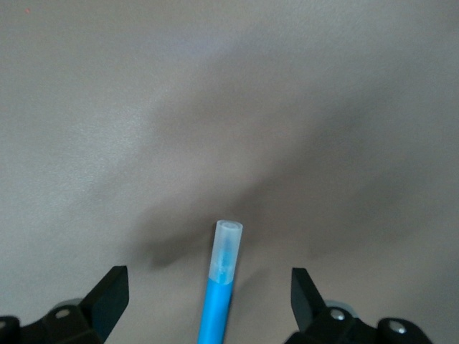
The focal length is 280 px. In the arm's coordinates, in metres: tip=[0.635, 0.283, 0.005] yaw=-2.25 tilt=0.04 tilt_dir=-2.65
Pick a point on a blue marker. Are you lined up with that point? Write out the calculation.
Blue marker: at (221, 287)
Spot straight below the gripper: (212, 271)
Offset right in the image ≈ 0.005 m
Offset up in the image ≈ -0.010 m
Image right, in the arm's axes = (cos(yaw), sin(yaw)) = (cos(-2.25), sin(-2.25)) = (-0.628, -0.778)
Image up, in the arm's axes = (-sin(yaw), cos(yaw)) = (0.778, -0.628)
Move = offset right × image right + offset up × image up = 0.005 × (-0.628, -0.778) + (-0.010) × (0.778, -0.628) = (-0.011, 0.002) m
Target = tip + move = (0.635, 0.283) + (-0.011, 0.002) = (0.624, 0.285) m
Length of the move = √((-0.011)² + 0.002²) = 0.011 m
Lined up (within 0.02 m)? 0.011 < 0.02, so yes
